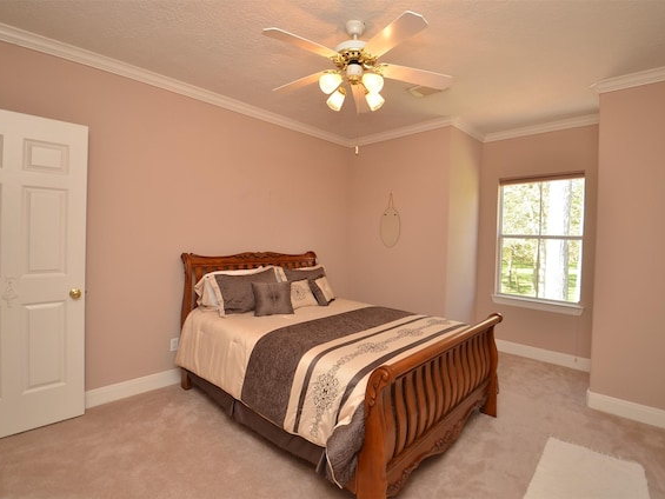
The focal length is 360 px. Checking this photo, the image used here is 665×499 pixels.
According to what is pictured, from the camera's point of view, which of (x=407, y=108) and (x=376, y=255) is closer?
(x=407, y=108)

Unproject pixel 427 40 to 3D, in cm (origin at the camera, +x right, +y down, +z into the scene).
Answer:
(64, -140, 237)

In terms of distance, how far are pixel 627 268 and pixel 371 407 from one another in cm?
252

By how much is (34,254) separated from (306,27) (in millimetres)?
2375

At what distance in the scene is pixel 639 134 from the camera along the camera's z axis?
2.72m

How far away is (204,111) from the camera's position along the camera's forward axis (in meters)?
3.43

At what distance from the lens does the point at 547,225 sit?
4.06m

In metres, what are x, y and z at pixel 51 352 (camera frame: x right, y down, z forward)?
(-1.97, 0.72, 2.59)

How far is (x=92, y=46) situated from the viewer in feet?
8.79

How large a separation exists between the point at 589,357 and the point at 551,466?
212cm

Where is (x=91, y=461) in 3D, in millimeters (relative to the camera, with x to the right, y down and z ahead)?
(-1440, 1271, 2193)

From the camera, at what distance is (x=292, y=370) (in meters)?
2.13

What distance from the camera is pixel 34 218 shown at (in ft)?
8.21

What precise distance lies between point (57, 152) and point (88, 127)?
35 centimetres

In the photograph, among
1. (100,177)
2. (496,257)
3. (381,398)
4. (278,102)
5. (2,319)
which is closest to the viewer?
(381,398)

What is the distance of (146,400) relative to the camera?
9.78 ft

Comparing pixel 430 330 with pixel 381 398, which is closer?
pixel 381 398

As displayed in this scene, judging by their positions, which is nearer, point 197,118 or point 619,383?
point 619,383

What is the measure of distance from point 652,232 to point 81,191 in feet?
14.1

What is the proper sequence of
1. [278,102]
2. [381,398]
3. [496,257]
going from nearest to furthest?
[381,398] < [278,102] < [496,257]

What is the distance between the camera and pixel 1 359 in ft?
7.91

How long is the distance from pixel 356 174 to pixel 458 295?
2.09 meters

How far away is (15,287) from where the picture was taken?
8.05 ft
